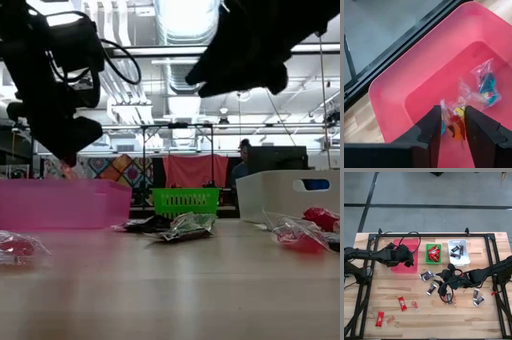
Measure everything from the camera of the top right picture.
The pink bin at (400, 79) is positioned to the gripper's left.
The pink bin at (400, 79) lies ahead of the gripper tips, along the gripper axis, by 5 inches.
